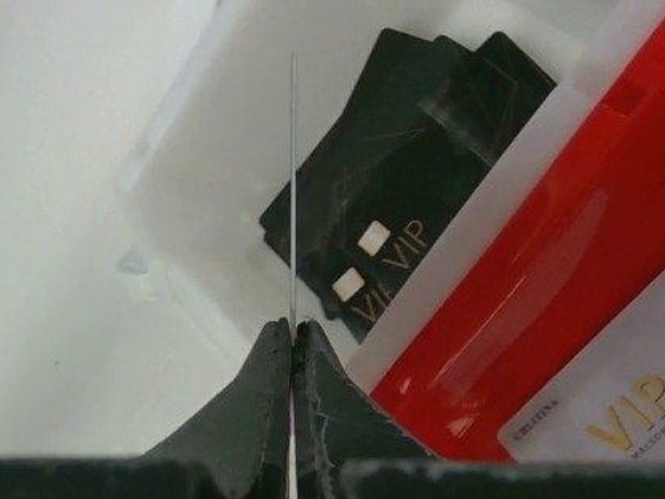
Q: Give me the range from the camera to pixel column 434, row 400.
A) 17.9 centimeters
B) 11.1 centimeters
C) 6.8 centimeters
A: A
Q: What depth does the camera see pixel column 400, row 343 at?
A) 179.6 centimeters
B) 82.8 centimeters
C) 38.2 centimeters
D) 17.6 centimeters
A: D
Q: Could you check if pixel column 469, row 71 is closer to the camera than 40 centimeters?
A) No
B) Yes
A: B
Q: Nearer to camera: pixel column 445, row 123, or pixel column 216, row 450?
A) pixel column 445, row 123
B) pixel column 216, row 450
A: B
